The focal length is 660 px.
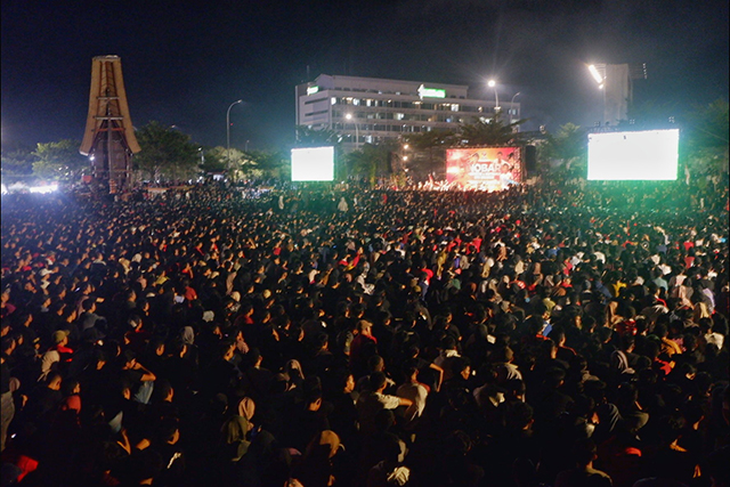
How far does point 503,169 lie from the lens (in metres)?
30.5

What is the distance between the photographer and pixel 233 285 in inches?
345

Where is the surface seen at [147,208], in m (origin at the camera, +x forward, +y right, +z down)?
(21.09, -6.91, -1.13)

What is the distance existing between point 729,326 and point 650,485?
4244 millimetres

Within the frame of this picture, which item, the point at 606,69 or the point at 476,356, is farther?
the point at 606,69

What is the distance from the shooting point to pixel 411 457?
14.5ft

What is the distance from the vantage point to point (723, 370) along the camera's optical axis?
5875 mm

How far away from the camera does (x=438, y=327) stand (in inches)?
264

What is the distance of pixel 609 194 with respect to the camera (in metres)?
26.9

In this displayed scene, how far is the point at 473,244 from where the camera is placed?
12398 mm

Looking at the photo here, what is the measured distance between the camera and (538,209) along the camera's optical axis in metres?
23.2

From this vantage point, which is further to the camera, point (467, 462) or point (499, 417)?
point (499, 417)

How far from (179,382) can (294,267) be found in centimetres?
451

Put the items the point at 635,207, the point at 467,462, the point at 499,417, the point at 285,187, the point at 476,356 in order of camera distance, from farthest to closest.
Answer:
the point at 285,187 > the point at 635,207 > the point at 476,356 > the point at 499,417 > the point at 467,462

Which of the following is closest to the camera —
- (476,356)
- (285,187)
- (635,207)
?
(476,356)

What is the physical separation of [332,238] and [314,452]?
29.9 feet

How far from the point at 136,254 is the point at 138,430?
276 inches

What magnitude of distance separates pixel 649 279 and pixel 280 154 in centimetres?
4597

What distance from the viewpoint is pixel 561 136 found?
5097 cm

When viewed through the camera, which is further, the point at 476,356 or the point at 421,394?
the point at 476,356

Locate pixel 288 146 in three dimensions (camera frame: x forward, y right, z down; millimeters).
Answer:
(50656, -5883, -7409)

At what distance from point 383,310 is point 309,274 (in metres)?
2.32

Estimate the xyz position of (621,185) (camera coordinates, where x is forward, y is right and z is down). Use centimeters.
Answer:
(2730, 1054, -240)
